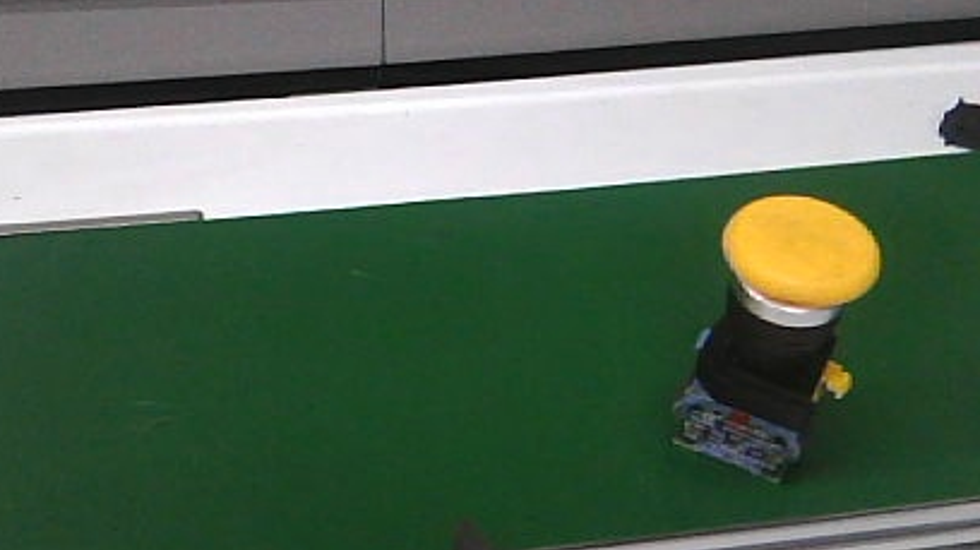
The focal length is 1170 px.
Prompt: Which of the image's two halves, left or right, should you print if you want the yellow button at (798, 248) in the print?
Response: Right

Prompt: Suppose the picture is rotated 270 degrees counterclockwise. Is the yellow button at (798, 248) then in the top or bottom half?
Response: Bottom

